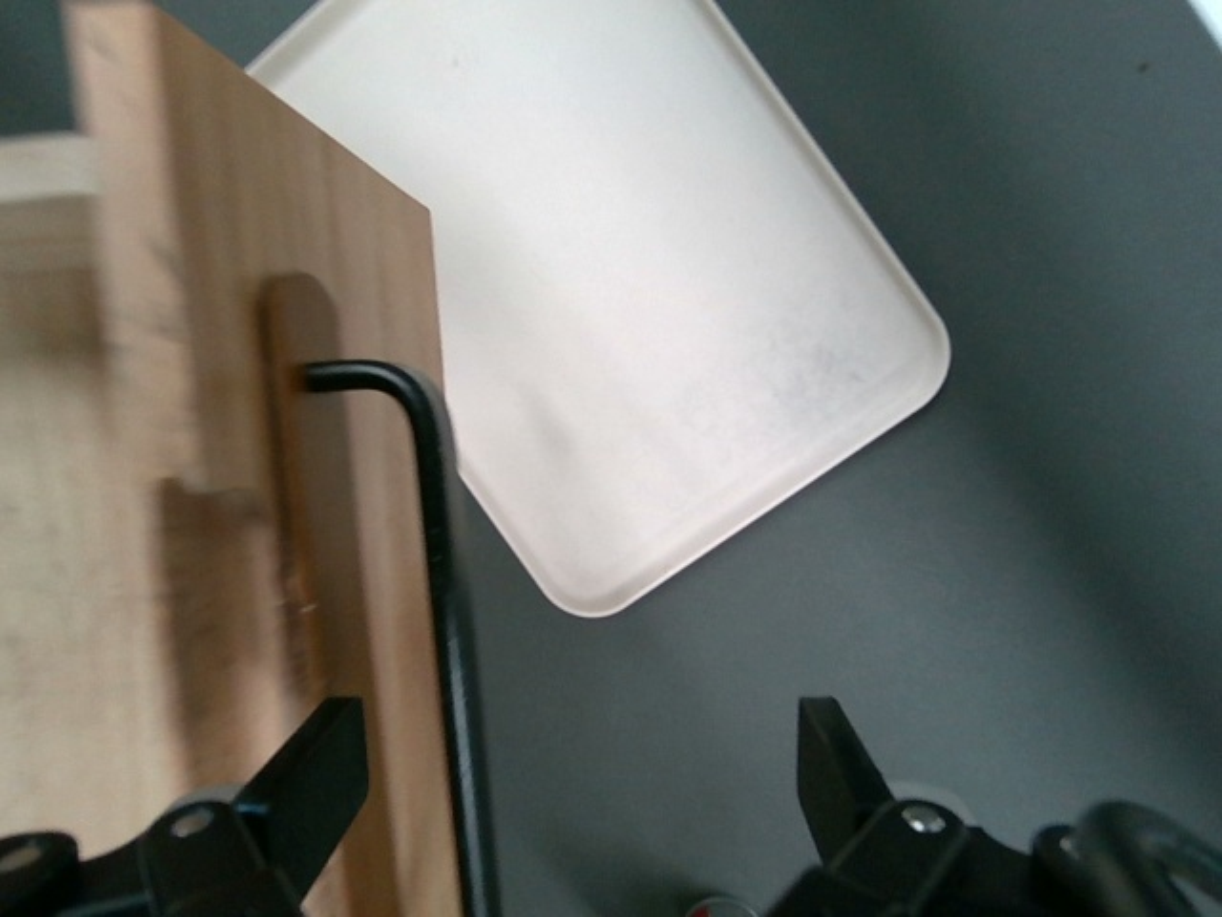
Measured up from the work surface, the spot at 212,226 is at 11.6 in.
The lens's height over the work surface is 17.0 in.
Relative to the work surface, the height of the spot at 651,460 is 0.0 in.
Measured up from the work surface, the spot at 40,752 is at 9.3 in.
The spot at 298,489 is 11.1 in above the work surface.
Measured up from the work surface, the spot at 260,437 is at 11.4 in.
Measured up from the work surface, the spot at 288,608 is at 11.3 in.
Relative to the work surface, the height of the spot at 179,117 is 11.7 in.
